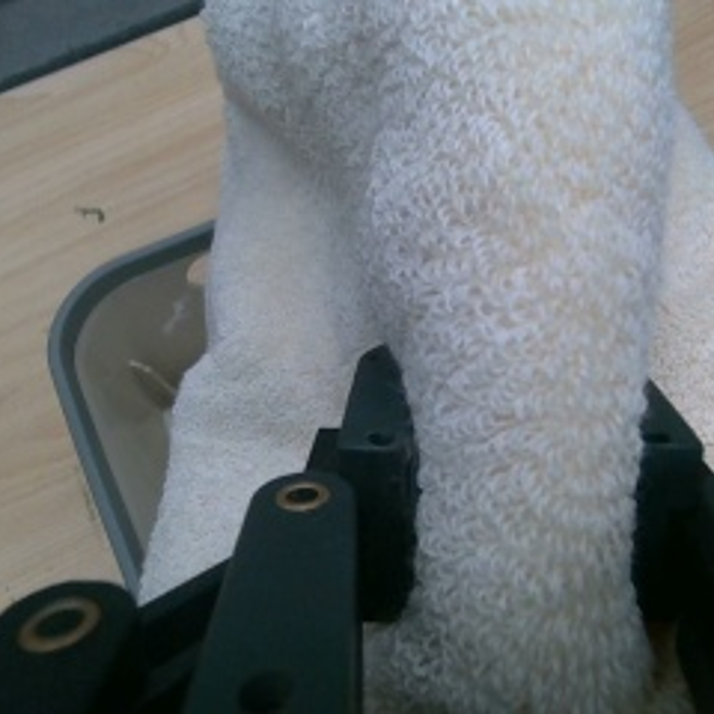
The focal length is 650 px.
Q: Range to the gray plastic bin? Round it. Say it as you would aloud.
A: twenty-six centimetres
